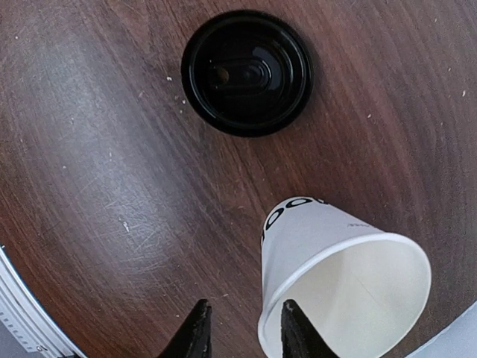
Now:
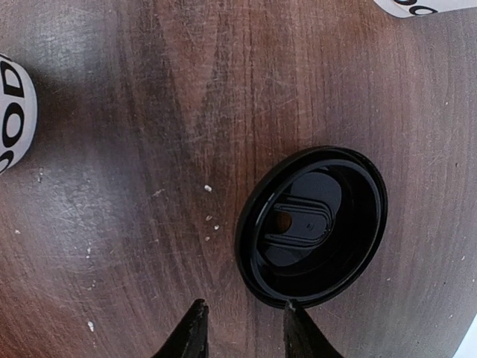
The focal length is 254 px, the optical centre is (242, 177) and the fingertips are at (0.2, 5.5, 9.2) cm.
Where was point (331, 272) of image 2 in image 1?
[282, 100]
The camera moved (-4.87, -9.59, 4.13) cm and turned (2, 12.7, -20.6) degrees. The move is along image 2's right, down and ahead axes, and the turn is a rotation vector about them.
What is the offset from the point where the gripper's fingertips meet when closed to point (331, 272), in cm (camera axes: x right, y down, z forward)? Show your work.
Match in image 1: (282, 100)
Lens distortion: too large to triangulate
Depth: about 13.3 cm
Right of the camera: about 5.1 cm
Down from the camera: about 5.5 cm
Offset = (right, down, depth) - fingertips = (5.1, 5.5, 13.3) - (0.2, 5.5, 9.2) = (4.9, 0.0, 4.1) cm
Is that point where the fingertips would close? no
